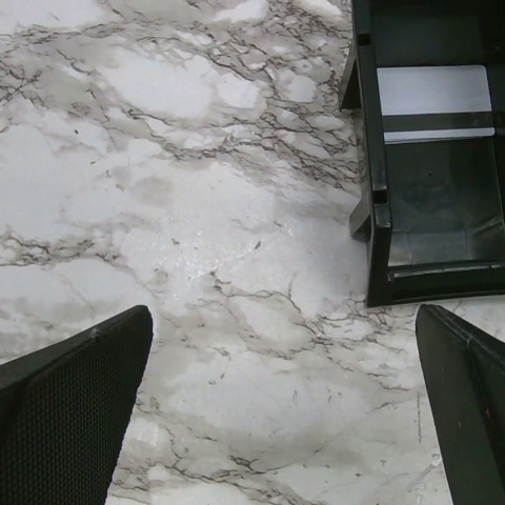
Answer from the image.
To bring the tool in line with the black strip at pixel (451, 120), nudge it right.
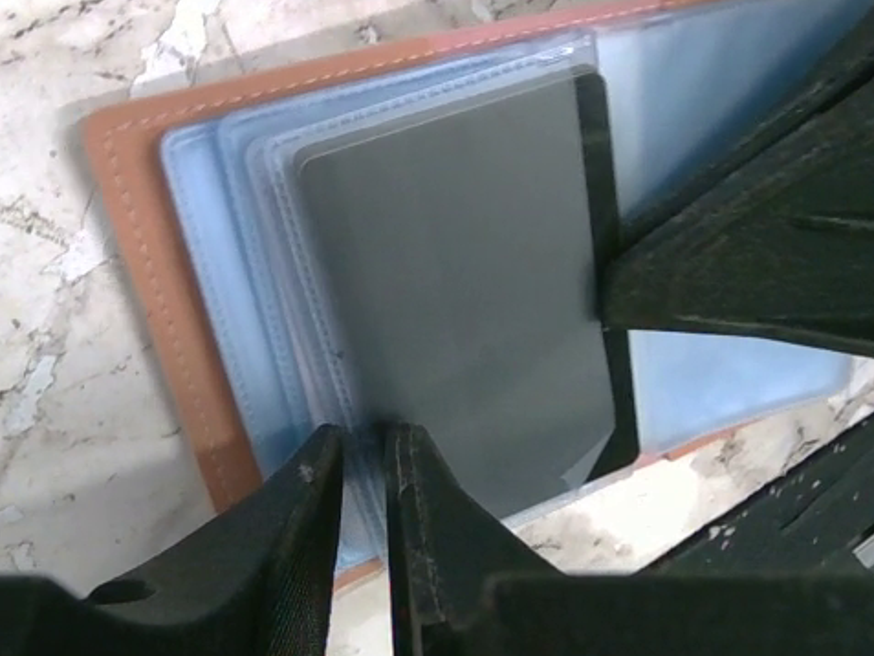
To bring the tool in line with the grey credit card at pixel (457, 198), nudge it right.
